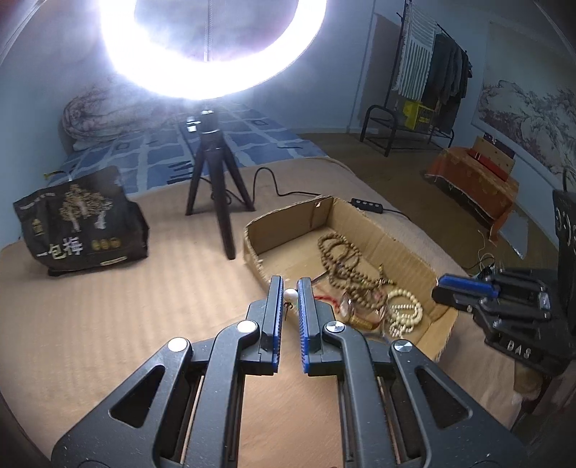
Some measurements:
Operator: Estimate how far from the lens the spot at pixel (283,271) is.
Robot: About 11.4 inches.
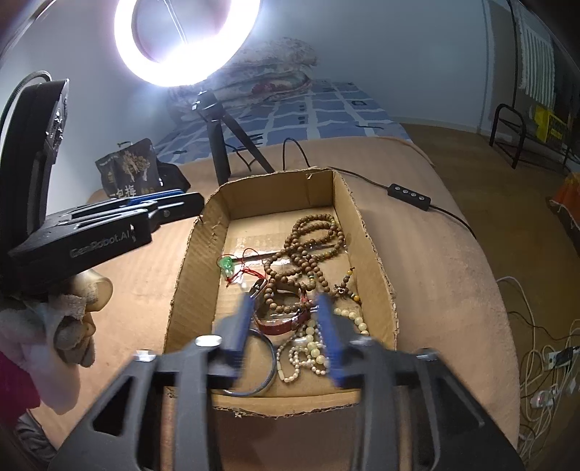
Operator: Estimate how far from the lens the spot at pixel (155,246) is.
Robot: About 12.9 inches.
